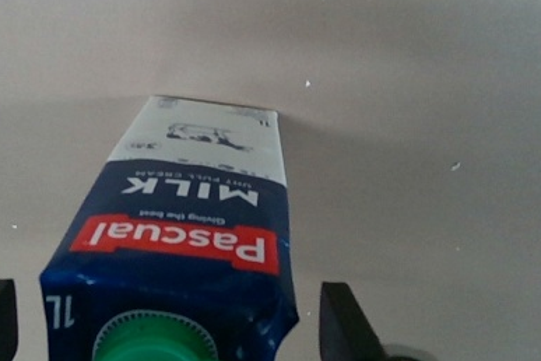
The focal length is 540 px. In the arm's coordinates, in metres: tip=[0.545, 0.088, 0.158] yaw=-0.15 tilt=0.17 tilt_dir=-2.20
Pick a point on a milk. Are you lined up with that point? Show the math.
Milk: at (185, 232)
Where the gripper would land: (167, 315)
Error right in the picture: about 0.006 m
Error up in the picture: about 0.026 m
Picture right, in the arm's axes = (cos(yaw), sin(yaw)) = (cos(-0.15), sin(-0.15)) = (0.989, -0.149)
Picture up, in the arm's axes = (-sin(yaw), cos(yaw)) = (0.149, 0.989)
Move = error right * picture right + error up * picture up = 0.006 * (0.989, -0.149) + 0.026 * (0.149, 0.989) = (0.010, 0.025) m
Goal = tip + move = (0.545, 0.088) + (0.010, 0.025) = (0.555, 0.113) m
Length of the move = sqrt(0.010^2 + 0.025^2) = 0.027 m
Lined up (within 0.02 m)? 0.027 >= 0.02, so no
